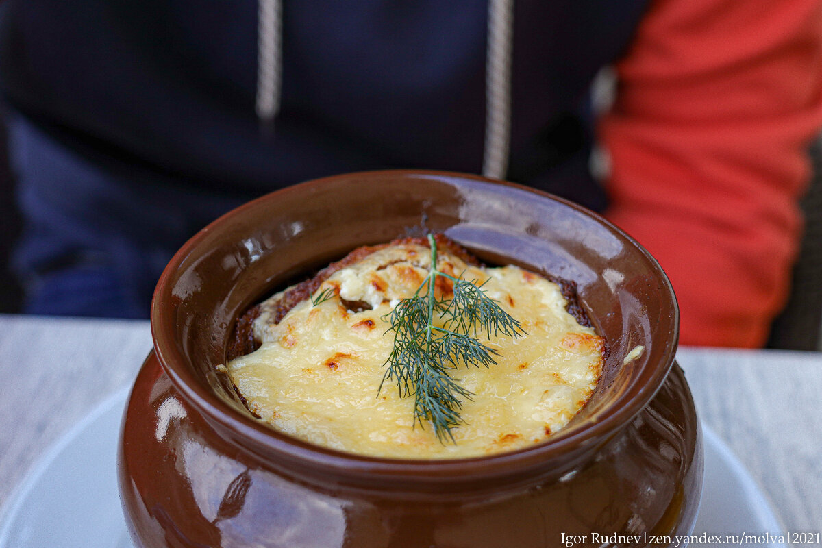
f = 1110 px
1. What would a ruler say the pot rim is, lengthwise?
101 millimeters
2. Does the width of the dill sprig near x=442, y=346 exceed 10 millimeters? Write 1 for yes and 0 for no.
1
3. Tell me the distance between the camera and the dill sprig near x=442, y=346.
268 millimeters
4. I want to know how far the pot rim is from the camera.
219 millimeters
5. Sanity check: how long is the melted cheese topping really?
89 millimeters
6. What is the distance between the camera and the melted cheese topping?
271 millimeters
